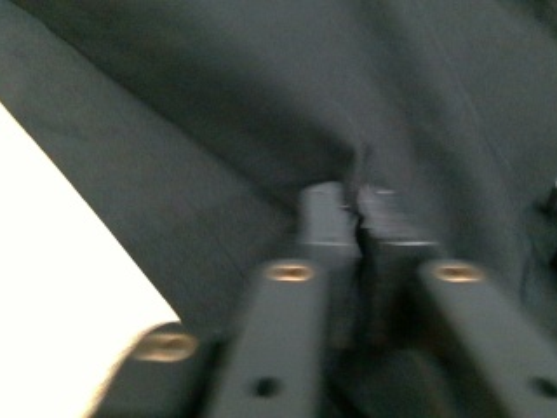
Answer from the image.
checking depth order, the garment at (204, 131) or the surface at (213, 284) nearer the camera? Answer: The surface at (213, 284)
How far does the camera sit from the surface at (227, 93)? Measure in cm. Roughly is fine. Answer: 13 cm
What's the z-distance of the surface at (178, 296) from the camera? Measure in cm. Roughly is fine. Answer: 11 cm
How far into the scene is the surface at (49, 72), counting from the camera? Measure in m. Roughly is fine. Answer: 0.13 m
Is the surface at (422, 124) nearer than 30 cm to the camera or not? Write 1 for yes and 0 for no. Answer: 1
